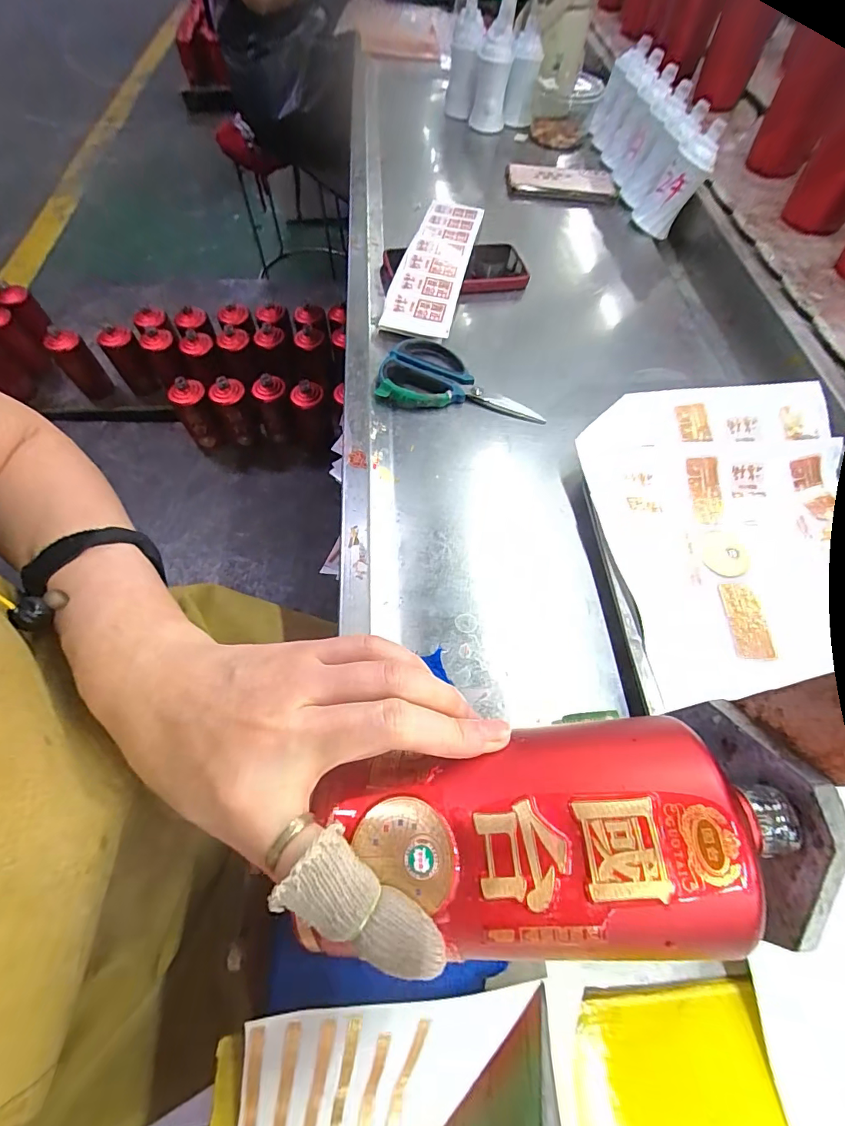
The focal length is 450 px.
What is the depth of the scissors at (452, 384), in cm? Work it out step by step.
Opposite edges: (376, 398), (543, 418)
Real size parallel to the image plane ~ 16.6 cm
Size in the image = sqrt((543 - 376)**2 + (418 - 398)**2) = 168 px
Distance from the camera = focal length * real size / size in the image = 450 * 16.6 / 168 = 44.5 cm
